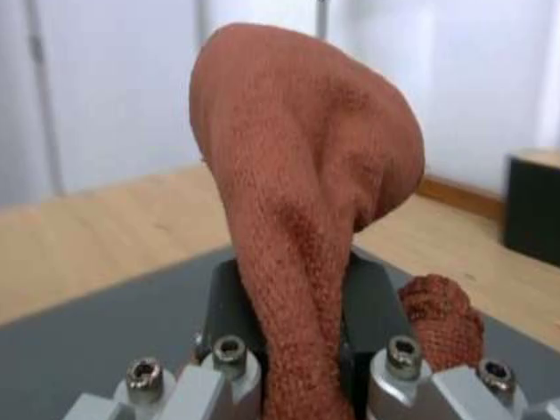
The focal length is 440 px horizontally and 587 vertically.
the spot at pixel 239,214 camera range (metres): 0.11
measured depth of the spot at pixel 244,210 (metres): 0.11
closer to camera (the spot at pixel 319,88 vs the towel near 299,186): towel near 299,186
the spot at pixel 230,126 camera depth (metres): 0.12
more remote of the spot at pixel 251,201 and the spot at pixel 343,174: spot at pixel 343,174
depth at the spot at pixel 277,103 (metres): 0.12
